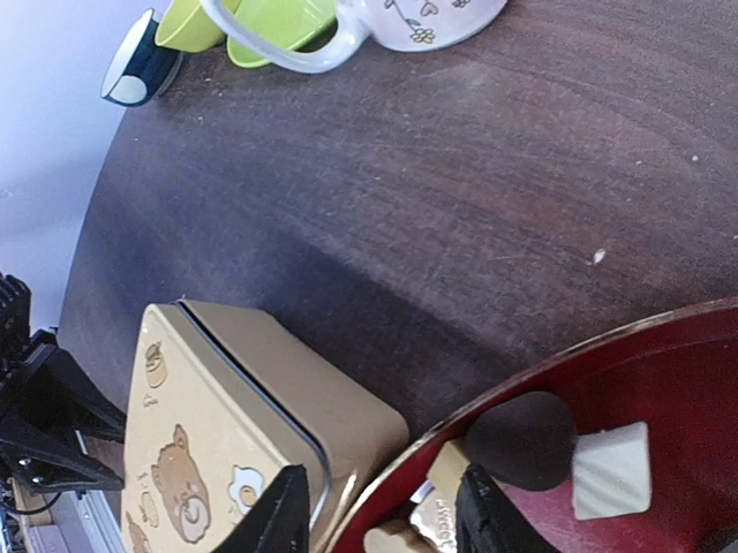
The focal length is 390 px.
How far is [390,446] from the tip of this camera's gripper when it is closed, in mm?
46

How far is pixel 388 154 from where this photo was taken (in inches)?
6.95

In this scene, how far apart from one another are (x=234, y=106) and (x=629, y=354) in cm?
28.6

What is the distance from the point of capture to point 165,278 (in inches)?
10.77

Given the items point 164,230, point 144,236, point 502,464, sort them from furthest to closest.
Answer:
point 144,236
point 164,230
point 502,464

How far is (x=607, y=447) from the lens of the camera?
3.66 inches

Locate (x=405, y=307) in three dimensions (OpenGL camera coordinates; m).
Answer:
(0.012, -0.014, -0.159)

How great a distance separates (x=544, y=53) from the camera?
0.14 m

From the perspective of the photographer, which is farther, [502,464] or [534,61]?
[534,61]

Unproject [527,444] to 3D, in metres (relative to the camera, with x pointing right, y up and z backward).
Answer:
(0.045, -0.051, -0.103)

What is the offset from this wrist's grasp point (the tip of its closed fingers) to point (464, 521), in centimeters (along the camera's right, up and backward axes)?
(2.1, -0.8, 0.9)

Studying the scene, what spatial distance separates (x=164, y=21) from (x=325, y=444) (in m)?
0.41

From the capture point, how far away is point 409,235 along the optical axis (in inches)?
6.42

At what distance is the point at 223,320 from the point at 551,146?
15.5 centimetres

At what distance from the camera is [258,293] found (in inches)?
8.21

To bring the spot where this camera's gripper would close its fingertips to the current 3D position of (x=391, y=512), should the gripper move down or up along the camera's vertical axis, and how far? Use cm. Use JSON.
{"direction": "down", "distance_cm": 3.8}

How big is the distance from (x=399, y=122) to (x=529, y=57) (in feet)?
0.23

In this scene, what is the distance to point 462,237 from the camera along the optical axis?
0.493 feet

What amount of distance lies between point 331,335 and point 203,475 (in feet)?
0.28

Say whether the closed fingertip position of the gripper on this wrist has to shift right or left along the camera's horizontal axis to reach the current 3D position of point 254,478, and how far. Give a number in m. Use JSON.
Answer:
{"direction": "left", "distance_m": 0.040}

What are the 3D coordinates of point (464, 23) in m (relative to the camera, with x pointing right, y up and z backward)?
(0.040, 0.112, -0.147)

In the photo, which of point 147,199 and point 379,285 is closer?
point 379,285

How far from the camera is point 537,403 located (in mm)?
104

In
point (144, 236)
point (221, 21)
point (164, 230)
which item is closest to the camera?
point (221, 21)

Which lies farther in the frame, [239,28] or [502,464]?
[239,28]

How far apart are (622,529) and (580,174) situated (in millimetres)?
128

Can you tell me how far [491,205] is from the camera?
0.477 feet
